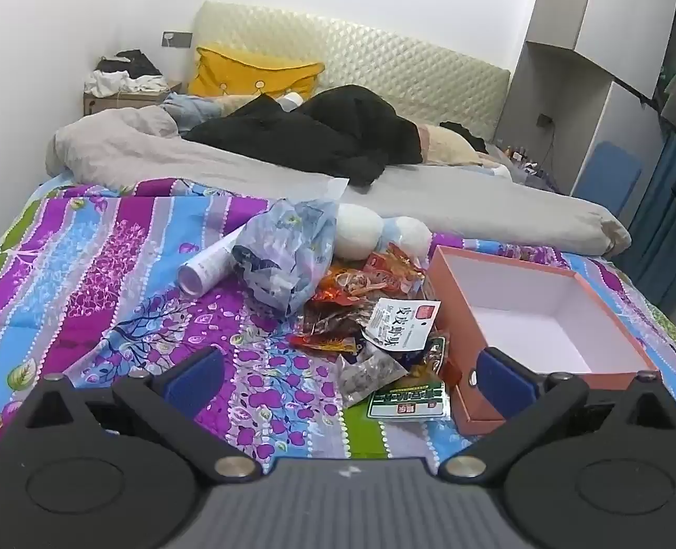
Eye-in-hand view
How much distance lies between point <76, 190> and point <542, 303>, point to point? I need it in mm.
1034 mm.

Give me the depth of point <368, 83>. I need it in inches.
76.3 in.

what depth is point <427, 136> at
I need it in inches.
55.3 in.

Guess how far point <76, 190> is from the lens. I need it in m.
0.708 m.

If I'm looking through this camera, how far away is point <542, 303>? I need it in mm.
737 mm.

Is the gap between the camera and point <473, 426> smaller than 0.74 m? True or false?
True.

